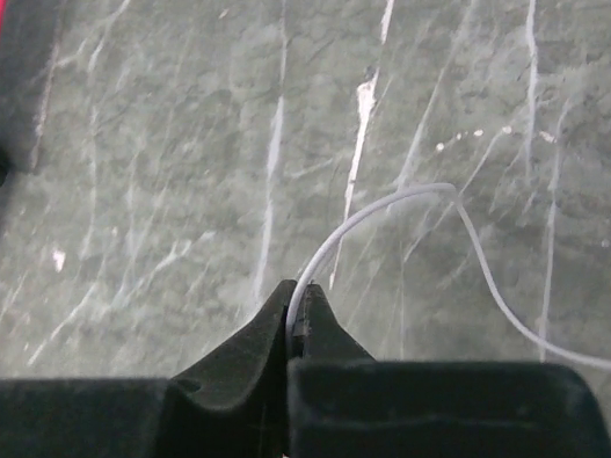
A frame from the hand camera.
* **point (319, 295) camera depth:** 12.9 centimetres
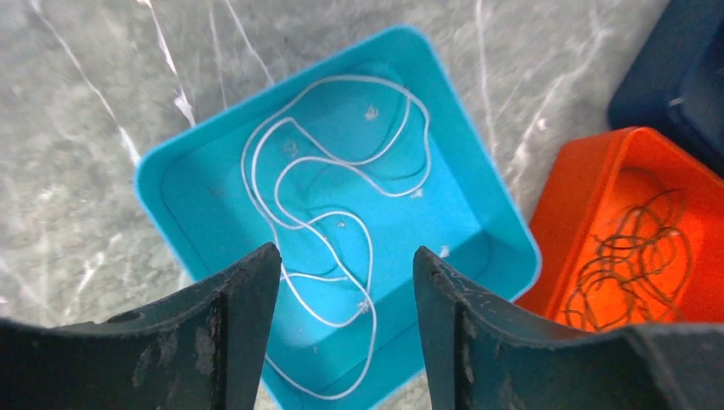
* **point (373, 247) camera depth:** 26.7 centimetres
